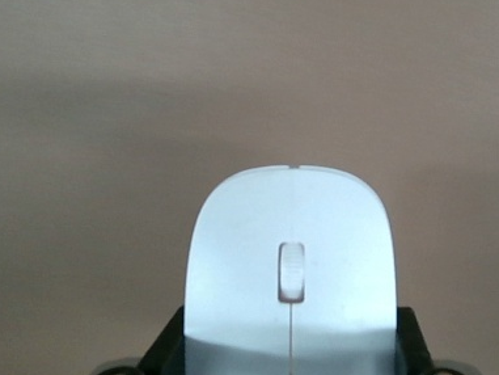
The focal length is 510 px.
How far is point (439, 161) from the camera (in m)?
0.275
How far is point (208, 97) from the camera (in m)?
0.286
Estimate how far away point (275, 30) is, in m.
0.276
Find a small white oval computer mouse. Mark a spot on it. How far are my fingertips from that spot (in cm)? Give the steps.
Where the fingertips would meet: at (294, 348), depth ≈ 16.4 cm
Small white oval computer mouse: at (294, 295), depth ≈ 13.5 cm
Ahead = object depth − fingertip depth = 13.5 − 16.4 = -2.9 cm
Right of the fingertips ≈ 0.2 cm
Down from the fingertips ≈ -2.5 cm
Total distance = √(ahead² + right² + down²) = √((-2.9)² + 0.2² + (-2.5)²) = 3.8 cm
